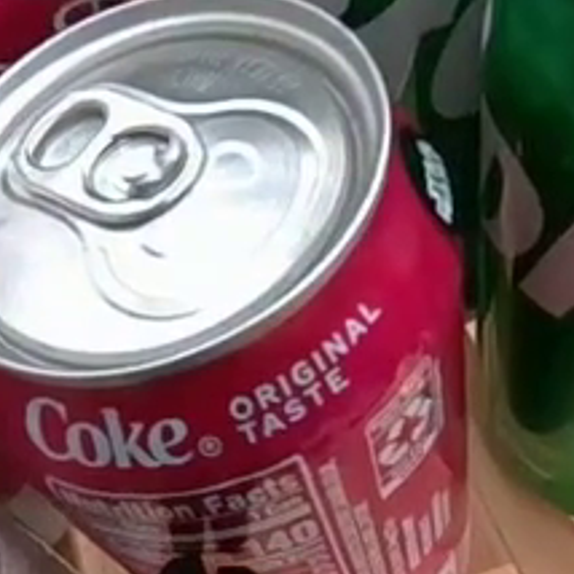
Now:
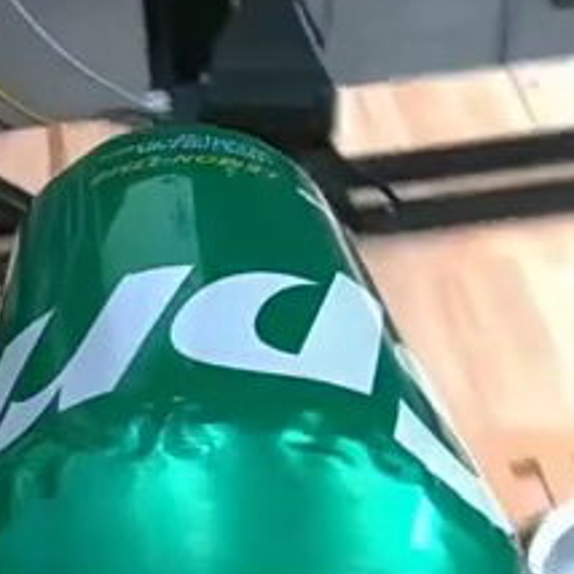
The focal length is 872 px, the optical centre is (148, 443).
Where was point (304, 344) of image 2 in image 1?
moved
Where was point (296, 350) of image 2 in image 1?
moved
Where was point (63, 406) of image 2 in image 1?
moved
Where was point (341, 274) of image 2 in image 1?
moved
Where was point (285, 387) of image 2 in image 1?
moved
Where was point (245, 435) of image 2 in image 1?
moved
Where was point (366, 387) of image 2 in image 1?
moved
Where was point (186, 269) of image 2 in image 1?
moved
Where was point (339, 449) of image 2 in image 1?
moved
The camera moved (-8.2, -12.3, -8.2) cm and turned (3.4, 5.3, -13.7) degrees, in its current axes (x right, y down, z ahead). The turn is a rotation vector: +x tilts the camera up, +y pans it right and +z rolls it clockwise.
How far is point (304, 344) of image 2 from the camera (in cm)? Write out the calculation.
Same point in image 1: it moved, so can't triangulate
Depth by eye ≈ 9.2 cm
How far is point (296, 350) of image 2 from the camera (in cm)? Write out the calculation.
Same point in image 1: it moved, so can't triangulate
Depth by eye ≈ 9.1 cm
